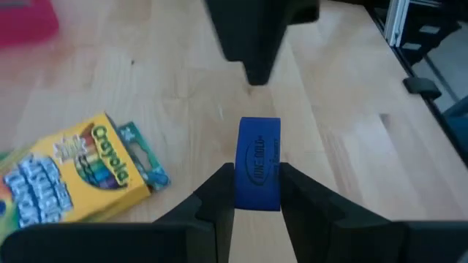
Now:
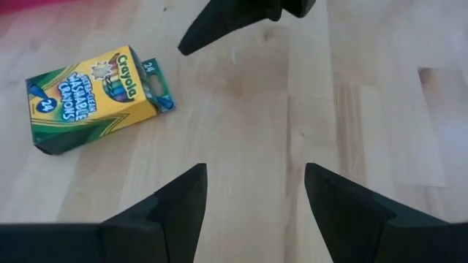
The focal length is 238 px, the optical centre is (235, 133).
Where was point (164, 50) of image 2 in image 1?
[141, 112]
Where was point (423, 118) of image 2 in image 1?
[397, 160]
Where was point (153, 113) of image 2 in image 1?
[147, 194]
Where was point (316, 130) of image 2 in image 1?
hidden
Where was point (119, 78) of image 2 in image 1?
[100, 157]
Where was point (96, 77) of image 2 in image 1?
[64, 159]
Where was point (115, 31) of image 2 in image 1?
[71, 89]
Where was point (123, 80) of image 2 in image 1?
[107, 160]
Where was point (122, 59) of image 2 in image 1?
[99, 132]
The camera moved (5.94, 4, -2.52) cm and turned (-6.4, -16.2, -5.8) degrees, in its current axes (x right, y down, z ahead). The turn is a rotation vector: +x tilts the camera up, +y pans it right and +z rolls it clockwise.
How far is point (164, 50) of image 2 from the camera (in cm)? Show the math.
In image 1: (141, 112)
Lens distortion: small
With the camera's turn undone = (141, 112) rotated by (6.4, 16.2, 5.8) degrees = (215, 81)
Parallax in x = 215 - 164 = 51 px
Pixels from centre = 215 - 235 = -20 px
Depth = (focal length * move right - pixels from centre * move ahead) / parallax = (238 * 5.94 - (-20) * (-2.52)) / 51 = (1413.72 - 50.4) / 51 = 1363.32 / 51 = 26.7 cm
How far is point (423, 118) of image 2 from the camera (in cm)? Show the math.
In image 1: (397, 160)
Lens distortion: small
With the camera's turn undone = (397, 160) rotated by (6.4, 16.2, 5.8) degrees = (516, 162)
Parallax in x = 516 - 423 = 93 px
Pixels from centre = 516 - 235 = 281 px
Depth = (focal length * move right - pixels from centre * move ahead) / parallax = (238 * 5.94 - 281 * (-2.52)) / 93 = (1413.72 - (-708.12)) / 93 = 2121.84 / 93 = 22.8 cm
